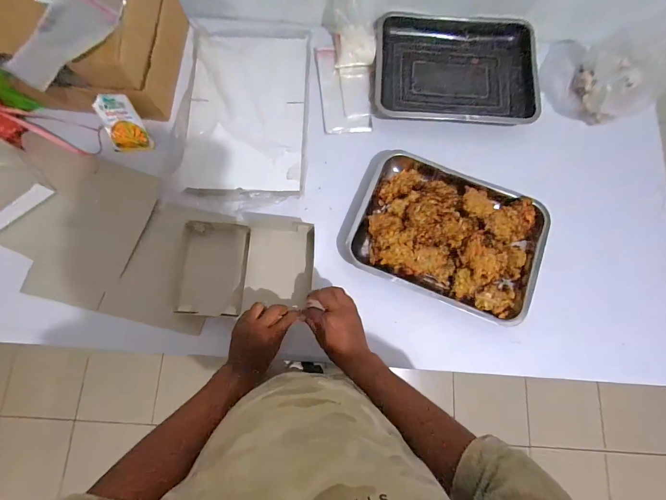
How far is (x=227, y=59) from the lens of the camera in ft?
2.071

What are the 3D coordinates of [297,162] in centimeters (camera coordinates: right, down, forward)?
(-7.2, -17.5, 60.6)

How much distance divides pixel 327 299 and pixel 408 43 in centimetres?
59.1

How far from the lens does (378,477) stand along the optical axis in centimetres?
22.0

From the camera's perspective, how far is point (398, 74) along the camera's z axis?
26.36 inches

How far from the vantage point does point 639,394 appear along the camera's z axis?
1.097 metres

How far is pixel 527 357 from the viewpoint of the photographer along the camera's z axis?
805 mm

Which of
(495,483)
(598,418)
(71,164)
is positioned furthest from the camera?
(598,418)

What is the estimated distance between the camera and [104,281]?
1.906 feet

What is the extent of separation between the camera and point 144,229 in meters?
0.589

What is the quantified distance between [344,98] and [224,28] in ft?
0.964

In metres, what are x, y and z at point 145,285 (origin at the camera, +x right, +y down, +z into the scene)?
(-0.359, 0.069, 0.580)

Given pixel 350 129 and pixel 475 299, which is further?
pixel 350 129

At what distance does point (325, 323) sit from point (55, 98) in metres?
0.712

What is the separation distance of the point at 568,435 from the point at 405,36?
1665 mm

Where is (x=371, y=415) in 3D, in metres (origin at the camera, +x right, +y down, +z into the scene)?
(0.042, 0.182, 0.332)

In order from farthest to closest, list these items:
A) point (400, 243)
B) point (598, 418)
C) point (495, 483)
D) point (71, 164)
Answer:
point (598, 418) > point (71, 164) > point (400, 243) > point (495, 483)

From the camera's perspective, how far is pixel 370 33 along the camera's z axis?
63.6 cm

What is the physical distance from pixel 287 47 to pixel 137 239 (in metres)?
0.509

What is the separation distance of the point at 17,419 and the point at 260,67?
5.090 feet

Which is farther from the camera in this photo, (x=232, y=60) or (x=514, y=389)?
(x=514, y=389)

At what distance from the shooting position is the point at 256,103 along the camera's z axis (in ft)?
2.057

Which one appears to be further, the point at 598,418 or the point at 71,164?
the point at 598,418
